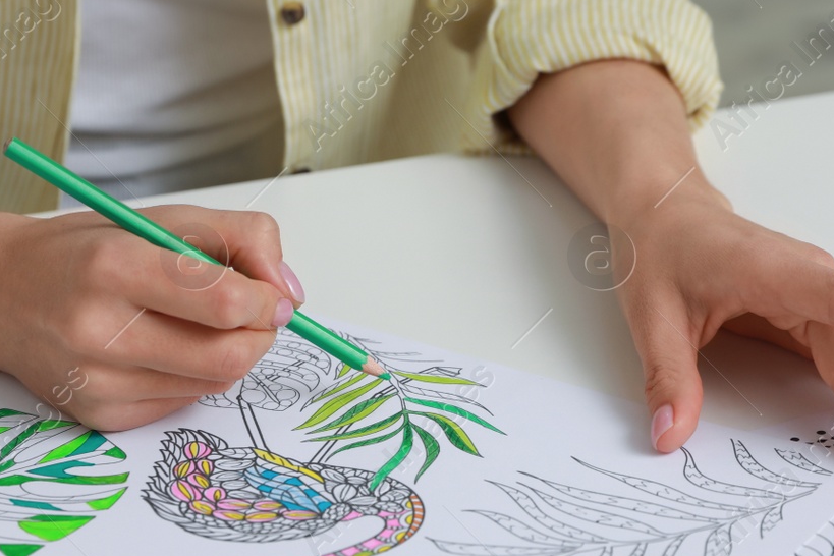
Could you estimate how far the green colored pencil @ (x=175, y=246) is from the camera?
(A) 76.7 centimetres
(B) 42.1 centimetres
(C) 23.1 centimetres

A

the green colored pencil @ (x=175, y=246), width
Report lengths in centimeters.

0.6 centimetres.

